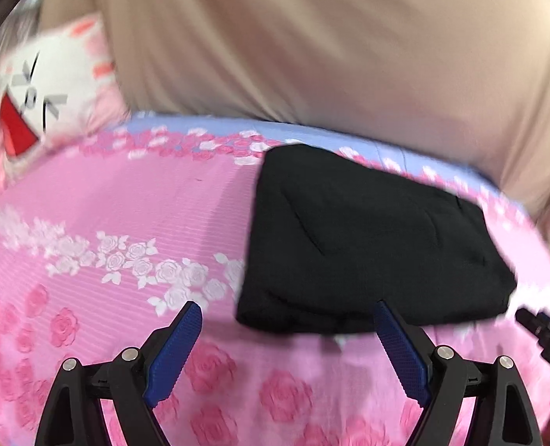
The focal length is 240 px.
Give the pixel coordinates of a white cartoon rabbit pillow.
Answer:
(53, 90)

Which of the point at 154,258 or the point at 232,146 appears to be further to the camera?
the point at 232,146

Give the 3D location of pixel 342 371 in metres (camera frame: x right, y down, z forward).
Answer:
(0.049, 0.111, 0.150)

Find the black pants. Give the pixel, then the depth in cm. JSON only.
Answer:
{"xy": [368, 242], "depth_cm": 16.9}

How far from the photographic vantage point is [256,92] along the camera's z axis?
0.449m

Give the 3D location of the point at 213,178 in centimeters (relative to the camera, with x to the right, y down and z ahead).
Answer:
(-8.4, -6.1, 31.6)

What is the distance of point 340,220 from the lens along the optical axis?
181 millimetres

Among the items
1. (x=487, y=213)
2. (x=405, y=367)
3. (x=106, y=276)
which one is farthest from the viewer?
(x=487, y=213)

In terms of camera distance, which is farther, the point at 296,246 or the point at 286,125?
the point at 286,125

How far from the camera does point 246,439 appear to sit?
0.349ft

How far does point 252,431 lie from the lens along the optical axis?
11.1cm

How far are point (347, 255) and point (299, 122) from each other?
0.417 m

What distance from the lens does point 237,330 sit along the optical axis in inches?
6.62

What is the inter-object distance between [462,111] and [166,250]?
1.849 ft

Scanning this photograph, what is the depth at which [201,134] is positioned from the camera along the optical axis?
1.414 feet

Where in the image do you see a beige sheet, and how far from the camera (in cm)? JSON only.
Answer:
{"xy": [326, 55], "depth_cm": 33.5}

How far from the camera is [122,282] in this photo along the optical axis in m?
0.180

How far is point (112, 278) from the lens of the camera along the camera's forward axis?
7.10 inches

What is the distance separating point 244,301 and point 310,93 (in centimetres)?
41.8

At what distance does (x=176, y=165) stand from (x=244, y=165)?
0.104 metres
